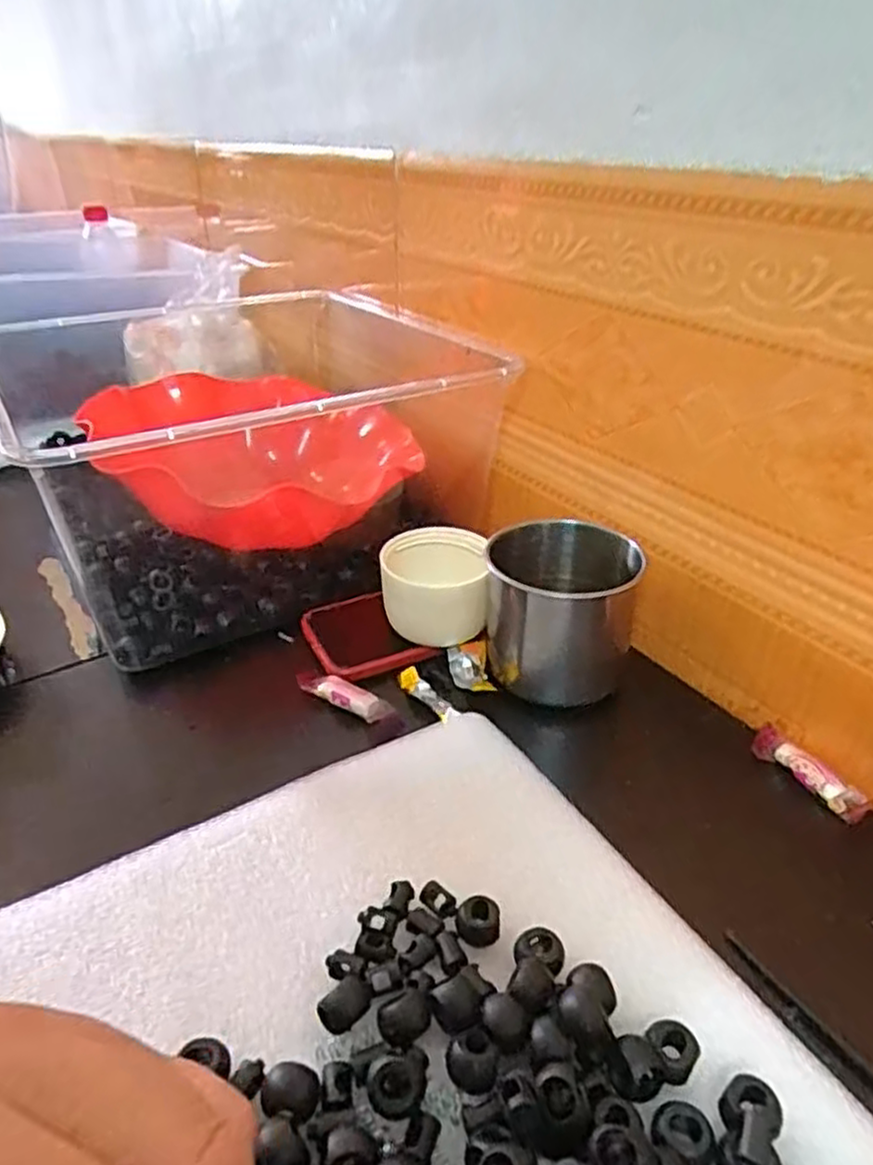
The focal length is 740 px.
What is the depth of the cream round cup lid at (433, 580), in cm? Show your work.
Edges: (433, 526), (433, 649)
Actual span ≈ 7.4 cm
Span in pixels = 649 - 526 = 123 px
Depth = focal length * actual span / span in pixels = 740 * 7.4 / 123 = 44.5 cm
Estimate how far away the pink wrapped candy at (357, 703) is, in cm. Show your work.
Edges: (309, 673), (400, 734)
Actual span ≈ 6.0 cm
Span in pixels = sqrt((400 - 309)^2 + (734 - 673)^2) = 110 px
Depth = focal length * actual span / span in pixels = 740 * 6.0 / 110 = 40.4 cm
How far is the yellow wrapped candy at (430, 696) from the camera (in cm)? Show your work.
Edges: (401, 671), (449, 720)
Actual span ≈ 3.7 cm
Span in pixels = sqrt((449 - 401)^2 + (720 - 671)^2) = 69 px
Depth = focal length * actual span / span in pixels = 740 * 3.7 / 69 = 39.7 cm
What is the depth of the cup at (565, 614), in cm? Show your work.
Edges: (565, 519), (565, 709)
Actual span ≈ 10.7 cm
Span in pixels = 709 - 519 = 190 px
Depth = focal length * actual span / span in pixels = 740 * 10.7 / 190 = 41.7 cm
